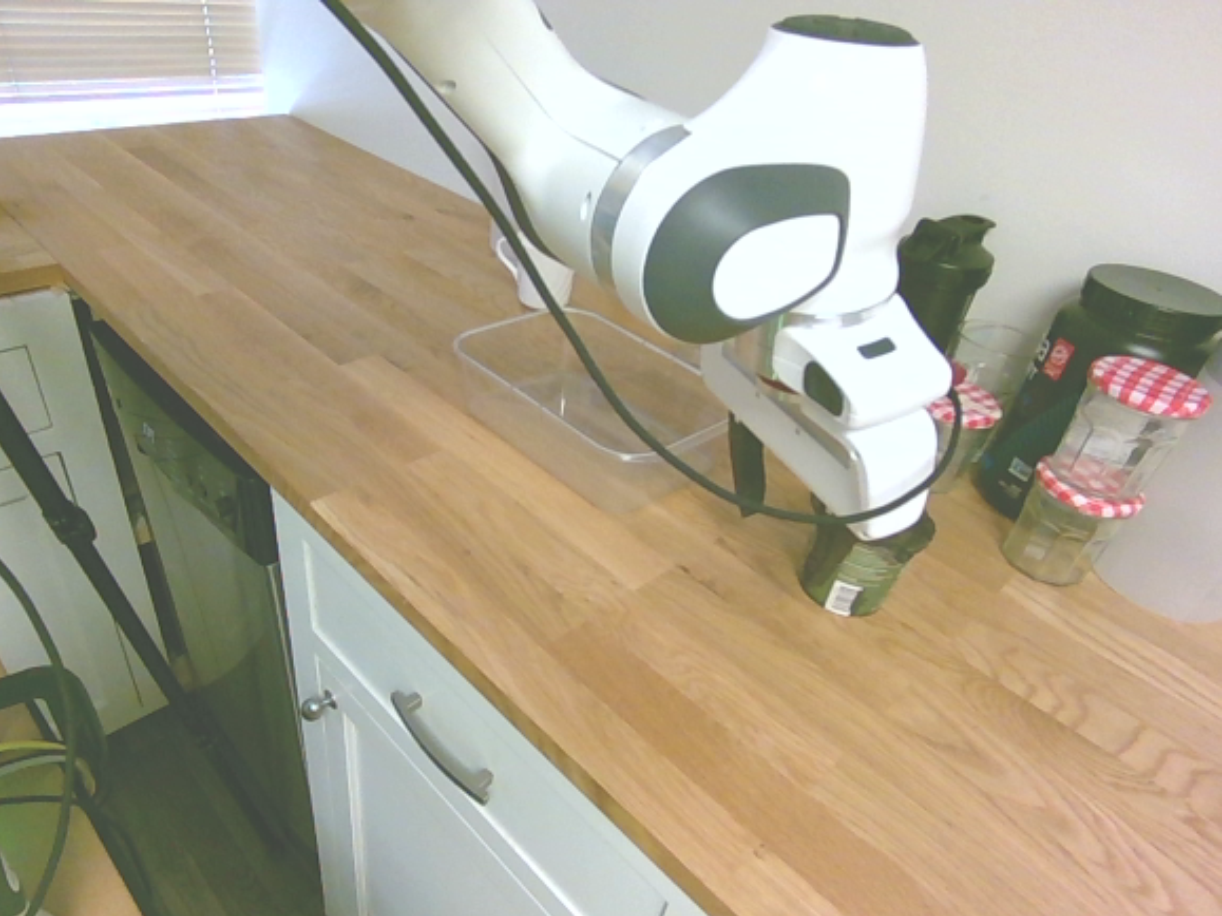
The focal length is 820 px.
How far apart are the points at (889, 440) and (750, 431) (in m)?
0.15
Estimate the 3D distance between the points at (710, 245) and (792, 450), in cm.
20.1
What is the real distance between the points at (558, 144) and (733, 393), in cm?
22.1
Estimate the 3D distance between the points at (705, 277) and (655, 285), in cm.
2.3
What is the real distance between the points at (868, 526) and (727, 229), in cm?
20.3
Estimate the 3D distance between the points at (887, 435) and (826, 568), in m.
0.14
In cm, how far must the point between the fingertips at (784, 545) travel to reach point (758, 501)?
4.2
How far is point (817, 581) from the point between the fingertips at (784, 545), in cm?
5.0
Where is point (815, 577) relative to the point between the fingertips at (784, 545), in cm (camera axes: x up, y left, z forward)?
-1.9, -0.7, -5.0
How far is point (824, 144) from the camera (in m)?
0.37
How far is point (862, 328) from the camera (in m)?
0.45
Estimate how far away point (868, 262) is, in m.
0.42
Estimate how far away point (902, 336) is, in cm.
44.6
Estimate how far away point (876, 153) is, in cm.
38.3
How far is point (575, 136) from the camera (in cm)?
41.9
